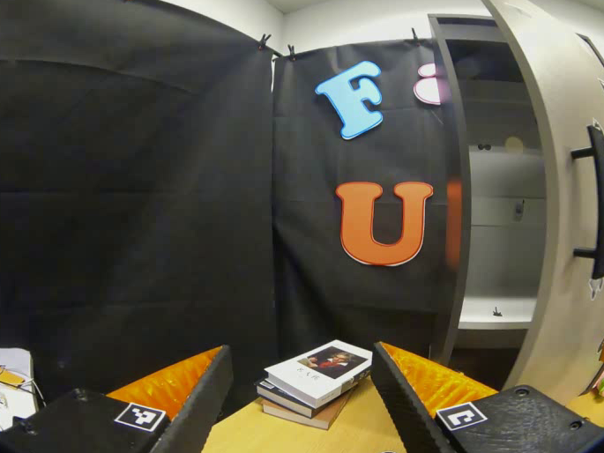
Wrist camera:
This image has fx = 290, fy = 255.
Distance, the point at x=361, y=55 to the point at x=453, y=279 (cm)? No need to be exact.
103 cm
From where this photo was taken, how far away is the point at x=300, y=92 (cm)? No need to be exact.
101 cm
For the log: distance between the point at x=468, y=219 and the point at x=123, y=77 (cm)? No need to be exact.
89 cm
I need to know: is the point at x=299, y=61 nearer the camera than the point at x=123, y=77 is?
No
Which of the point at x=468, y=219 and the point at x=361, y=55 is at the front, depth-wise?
The point at x=468, y=219
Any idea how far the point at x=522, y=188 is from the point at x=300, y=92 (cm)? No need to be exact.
89 cm
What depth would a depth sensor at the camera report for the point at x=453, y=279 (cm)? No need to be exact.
38 cm
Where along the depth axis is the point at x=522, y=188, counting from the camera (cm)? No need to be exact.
52 cm
